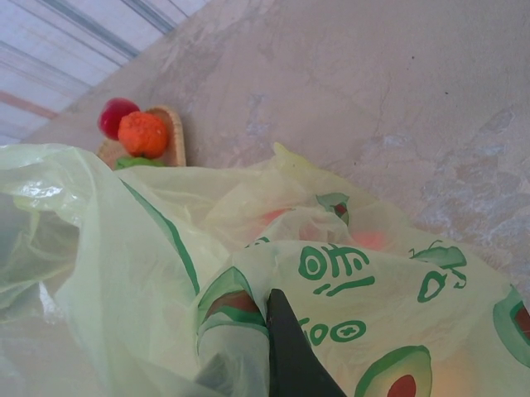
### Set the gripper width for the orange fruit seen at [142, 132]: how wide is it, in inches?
A grasp on the orange fruit seen at [142, 132] requires a jaw opening of about 2.4 in.

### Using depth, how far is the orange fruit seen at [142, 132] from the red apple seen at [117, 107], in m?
The real-world distance between the orange fruit seen at [142, 132] and the red apple seen at [117, 107] is approximately 0.057 m.

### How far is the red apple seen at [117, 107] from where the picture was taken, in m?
The red apple seen at [117, 107] sits 0.419 m from the camera.

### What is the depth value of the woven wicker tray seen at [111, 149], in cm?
From the viewpoint of this photo, the woven wicker tray seen at [111, 149] is 50.8 cm away.

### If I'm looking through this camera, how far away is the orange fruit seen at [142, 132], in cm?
The orange fruit seen at [142, 132] appears at a camera distance of 40.0 cm.

